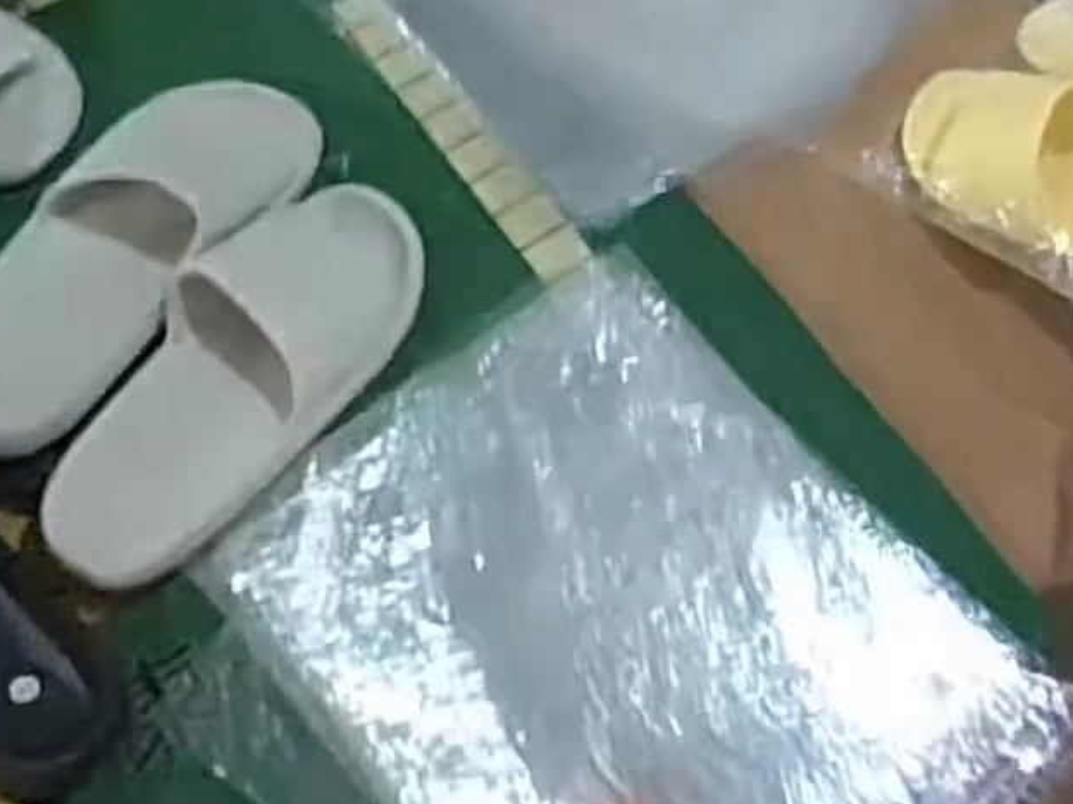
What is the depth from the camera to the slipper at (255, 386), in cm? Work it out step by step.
Opposite edges: (49, 554), (399, 204)
Physical size across the view ≈ 28.7 cm
Apparent size = √((399 - 49)² + (554 - 204)²) = 495 px
Focal length ≈ 1230 px
Depth = focal length × physical size / apparent size = 1230 × 28.7 / 495 = 71.3 cm
